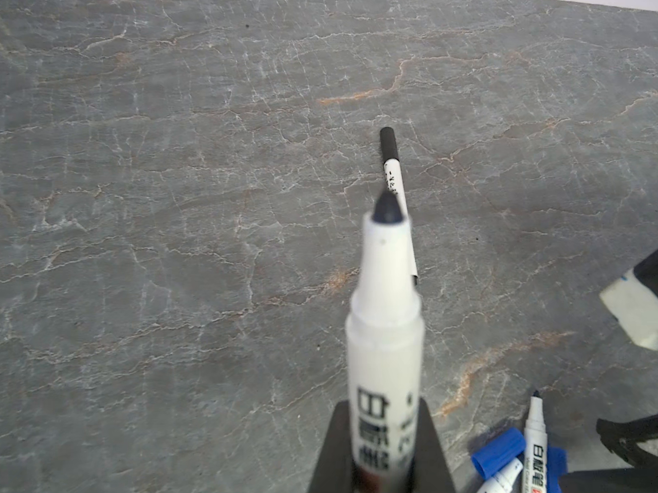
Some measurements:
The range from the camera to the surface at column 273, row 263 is 25 cm.
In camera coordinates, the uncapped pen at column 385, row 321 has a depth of 5 cm.
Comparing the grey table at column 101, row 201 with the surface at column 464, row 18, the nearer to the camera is the grey table at column 101, row 201.
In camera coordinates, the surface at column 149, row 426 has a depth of 22 cm.
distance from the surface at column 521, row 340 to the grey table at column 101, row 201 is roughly 33 cm
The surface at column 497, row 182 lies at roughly 28 cm from the camera.
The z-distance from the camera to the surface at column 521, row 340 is 23 cm.
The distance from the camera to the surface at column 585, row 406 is 21 cm.
